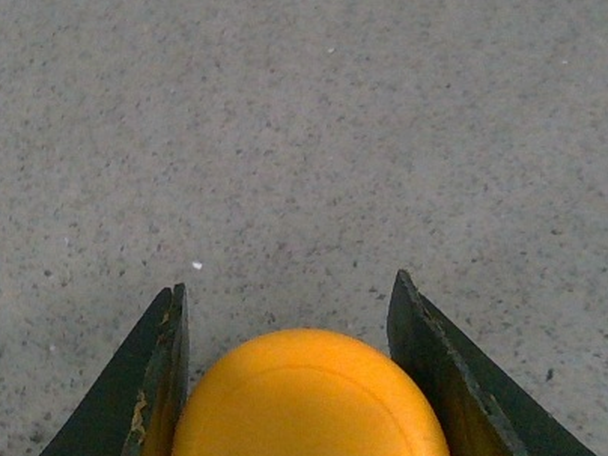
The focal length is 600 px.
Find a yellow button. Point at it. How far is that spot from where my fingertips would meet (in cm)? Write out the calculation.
Where the fingertips would meet: pixel (276, 301), depth ≈ 10.2 cm
Yellow button: pixel (306, 429), depth ≈ 7.3 cm
Forward = object depth - fingertip depth = 7.3 - 10.2 = -2.9 cm
Right of the fingertips ≈ 0.1 cm
Down from the fingertips ≈ 1.0 cm
Distance = sqrt(forward^2 + right^2 + down^2) = sqrt((-2.9)^2 + 0.1^2 + 1.0^2) = 3.1 cm
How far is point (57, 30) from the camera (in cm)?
33.2
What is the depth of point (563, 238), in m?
0.274
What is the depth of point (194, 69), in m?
0.322
